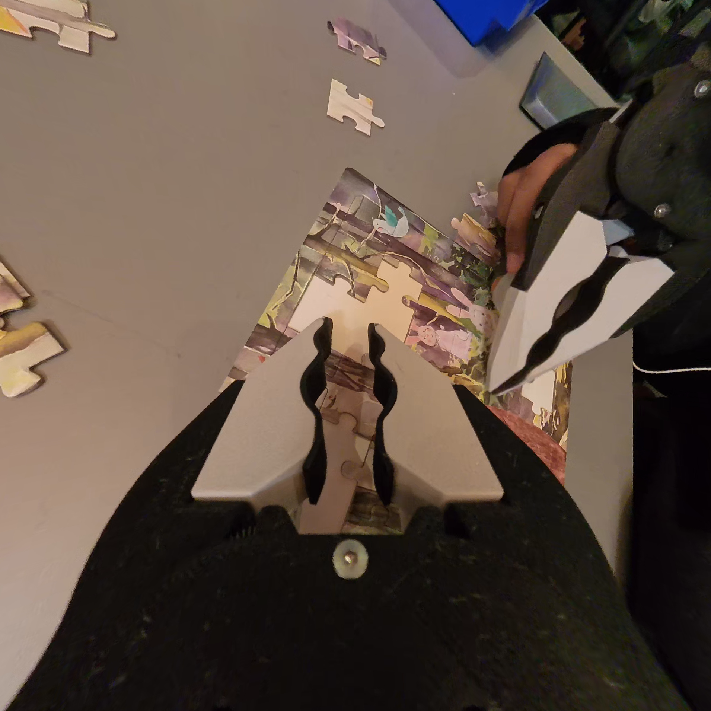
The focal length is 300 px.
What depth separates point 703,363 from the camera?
0.27 m

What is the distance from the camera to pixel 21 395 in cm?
10.5

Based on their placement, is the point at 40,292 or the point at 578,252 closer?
the point at 40,292

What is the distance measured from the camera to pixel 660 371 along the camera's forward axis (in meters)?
0.28

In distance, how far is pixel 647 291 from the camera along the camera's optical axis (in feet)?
0.49

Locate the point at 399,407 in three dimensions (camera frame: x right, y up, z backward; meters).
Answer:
(0.013, -0.015, -0.087)

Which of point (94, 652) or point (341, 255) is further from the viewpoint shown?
point (341, 255)

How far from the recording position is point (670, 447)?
0.23 m

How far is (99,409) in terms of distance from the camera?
0.11 meters

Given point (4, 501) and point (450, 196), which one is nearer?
point (4, 501)

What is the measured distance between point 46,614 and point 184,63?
0.25 m

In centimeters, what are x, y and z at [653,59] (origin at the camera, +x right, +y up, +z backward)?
(115.5, 115.0, -115.7)

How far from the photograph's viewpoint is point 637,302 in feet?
0.50

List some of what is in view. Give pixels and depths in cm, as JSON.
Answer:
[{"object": "puzzle", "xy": [388, 245], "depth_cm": 18.9}]

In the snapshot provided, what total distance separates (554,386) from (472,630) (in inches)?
8.68

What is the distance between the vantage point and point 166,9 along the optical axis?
0.17 metres

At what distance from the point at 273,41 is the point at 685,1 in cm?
205.3

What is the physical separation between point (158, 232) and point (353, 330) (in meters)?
0.10
